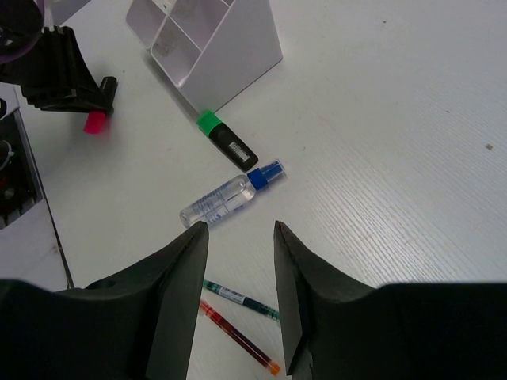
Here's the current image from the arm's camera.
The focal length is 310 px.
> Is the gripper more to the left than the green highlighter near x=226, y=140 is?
No
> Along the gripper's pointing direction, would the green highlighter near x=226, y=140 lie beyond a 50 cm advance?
No
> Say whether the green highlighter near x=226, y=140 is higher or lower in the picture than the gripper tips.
Higher
